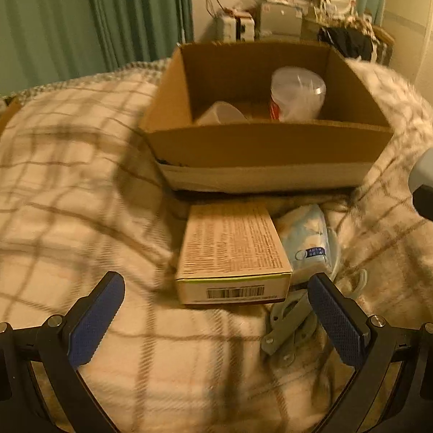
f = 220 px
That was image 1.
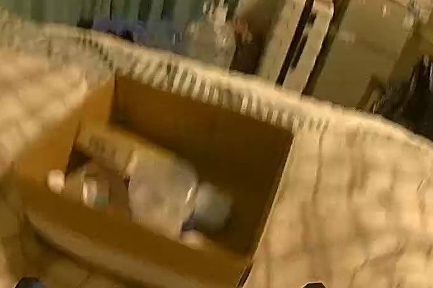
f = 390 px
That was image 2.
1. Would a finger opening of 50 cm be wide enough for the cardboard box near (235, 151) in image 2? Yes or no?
yes
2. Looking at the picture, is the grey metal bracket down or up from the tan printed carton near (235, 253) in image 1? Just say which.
down
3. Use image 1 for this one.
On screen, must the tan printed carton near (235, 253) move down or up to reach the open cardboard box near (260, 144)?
up
